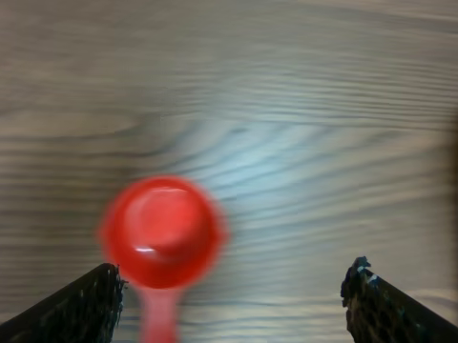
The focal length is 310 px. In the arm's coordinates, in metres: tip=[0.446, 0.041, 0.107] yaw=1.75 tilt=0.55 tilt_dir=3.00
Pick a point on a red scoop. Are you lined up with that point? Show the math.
Red scoop: pixel (163, 228)
Where the gripper would land: (209, 240)
Gap right in the picture ≈ -0.026 m
Gap up in the picture ≈ 0.005 m
Picture right, in the arm's axes = (cos(yaw), sin(yaw)) = (cos(1.75), sin(1.75)) = (-0.178, 0.984)
Picture up, in the arm's axes = (-sin(yaw), cos(yaw)) = (-0.984, -0.178)
Move = gap right × picture right + gap up × picture up = -0.026 × (-0.178, 0.984) + 0.005 × (-0.984, -0.178) = (0.000, -0.026) m
Goal = tip + move = (0.446, 0.041) + (0.000, -0.026) = (0.446, 0.015) m
Distance to move = √(0.000² + (-0.026)²) = 0.026 m
Lined up (within 0.02 m)? 0.026 ≥ 0.02, so no
